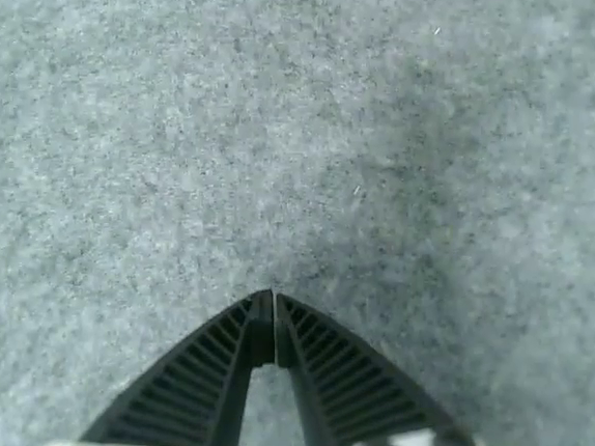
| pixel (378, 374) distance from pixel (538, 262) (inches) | 3.4 |
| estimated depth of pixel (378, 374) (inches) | 3.7 |
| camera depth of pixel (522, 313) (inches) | 5.8 |
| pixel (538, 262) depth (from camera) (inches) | 6.0 |
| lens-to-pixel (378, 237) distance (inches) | 6.3 |
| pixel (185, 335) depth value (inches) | 6.1 |
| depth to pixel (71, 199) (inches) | 6.7 |
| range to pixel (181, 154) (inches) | 6.8 |
